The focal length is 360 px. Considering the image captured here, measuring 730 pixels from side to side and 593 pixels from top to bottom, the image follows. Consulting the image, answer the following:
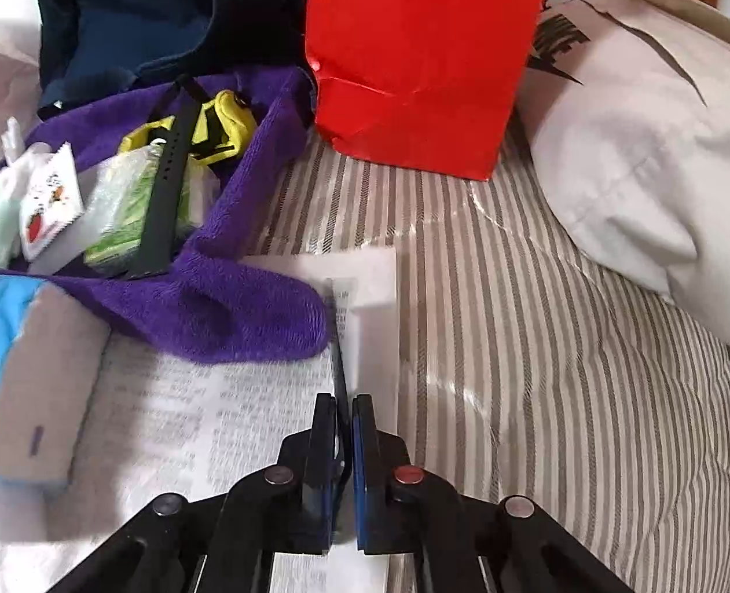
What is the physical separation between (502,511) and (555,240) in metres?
0.167

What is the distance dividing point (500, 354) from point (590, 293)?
0.072 metres

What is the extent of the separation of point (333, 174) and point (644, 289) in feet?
0.683

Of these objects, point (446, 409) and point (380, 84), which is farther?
point (380, 84)

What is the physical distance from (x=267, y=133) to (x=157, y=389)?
0.474 feet

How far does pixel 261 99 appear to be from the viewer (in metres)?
0.228

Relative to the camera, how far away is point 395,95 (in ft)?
0.546

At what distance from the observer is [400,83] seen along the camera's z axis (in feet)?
0.522

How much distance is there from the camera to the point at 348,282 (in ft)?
0.523

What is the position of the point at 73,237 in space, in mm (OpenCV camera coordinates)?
(-168, -37, 154)

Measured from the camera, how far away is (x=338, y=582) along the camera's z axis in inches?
3.85

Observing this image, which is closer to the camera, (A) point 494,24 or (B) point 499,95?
(A) point 494,24

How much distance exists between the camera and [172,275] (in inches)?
4.81

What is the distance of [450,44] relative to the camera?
135 mm

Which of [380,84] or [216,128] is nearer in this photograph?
[380,84]

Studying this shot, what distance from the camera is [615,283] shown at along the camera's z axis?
0.567 ft

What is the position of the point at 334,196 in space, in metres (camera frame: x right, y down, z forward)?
(-0.017, -0.058, 0.200)
